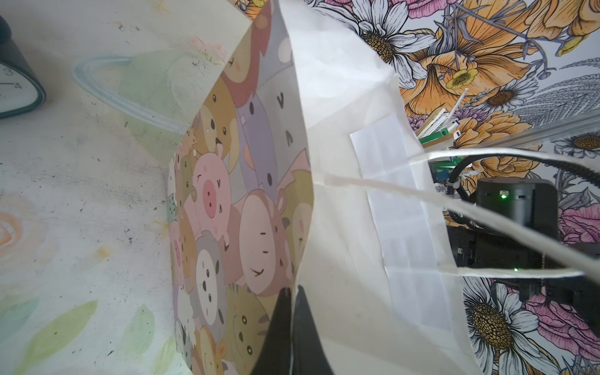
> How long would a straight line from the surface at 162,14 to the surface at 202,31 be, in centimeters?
~6.0 cm.
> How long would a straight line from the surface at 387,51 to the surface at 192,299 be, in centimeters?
~61.2 cm.
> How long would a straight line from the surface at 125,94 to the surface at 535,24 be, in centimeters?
~74.6 cm.
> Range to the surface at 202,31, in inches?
~14.3 in.
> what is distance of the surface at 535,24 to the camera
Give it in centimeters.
~42.5 cm.
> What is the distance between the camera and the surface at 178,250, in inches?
~9.1 in.
